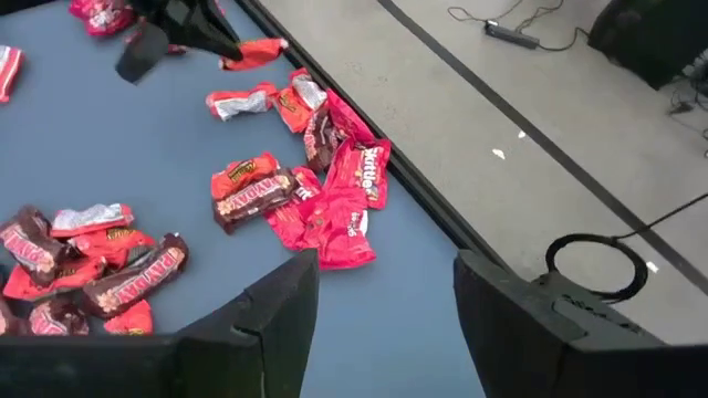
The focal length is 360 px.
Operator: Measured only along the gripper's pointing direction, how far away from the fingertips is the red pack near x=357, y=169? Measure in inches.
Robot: 11.4
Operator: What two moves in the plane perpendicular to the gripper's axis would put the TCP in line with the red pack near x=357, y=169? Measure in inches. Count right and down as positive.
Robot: (-0.4, 2.0)
